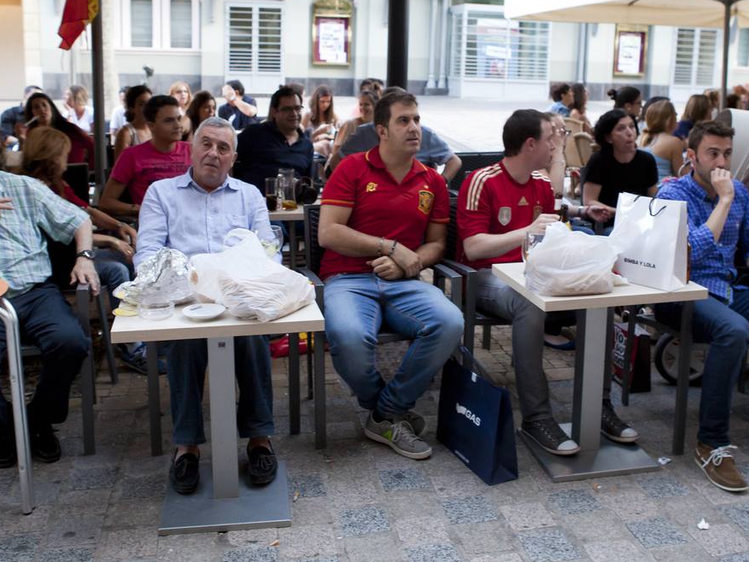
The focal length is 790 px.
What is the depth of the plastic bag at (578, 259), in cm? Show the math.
Opposite edges: (525, 259), (617, 259)
Physical span ≈ 33.9 cm
Span in pixels = 617 − 525 = 92 px
Depth = focal length × physical span / span in pixels = 790 × 33.9 / 92 = 291.1 cm
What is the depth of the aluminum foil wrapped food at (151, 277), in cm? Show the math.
Opposite edges: (116, 293), (193, 293)
Physical span ≈ 26.7 cm
Span in pixels = 193 − 116 = 77 px
Depth = focal length × physical span / span in pixels = 790 × 26.7 / 77 = 273.9 cm
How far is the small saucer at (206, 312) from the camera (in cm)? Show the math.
Opposite edges: (181, 312), (225, 312)
Physical span ≈ 14.5 cm
Span in pixels = 225 − 181 = 44 px
Depth = focal length × physical span / span in pixels = 790 × 14.5 / 44 = 260.3 cm
